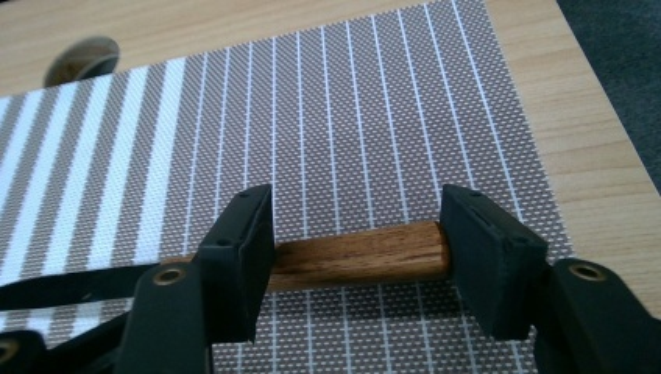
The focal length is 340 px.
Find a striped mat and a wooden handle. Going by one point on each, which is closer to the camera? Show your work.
Striped mat: at (351, 117), depth: about 14.9 cm
Wooden handle: at (359, 253), depth: about 9.3 cm
Comparison: 9.3 < 14.9
Closer: wooden handle
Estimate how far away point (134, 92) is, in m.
0.181
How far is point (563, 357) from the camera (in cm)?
6.0
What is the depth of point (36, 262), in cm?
15.1
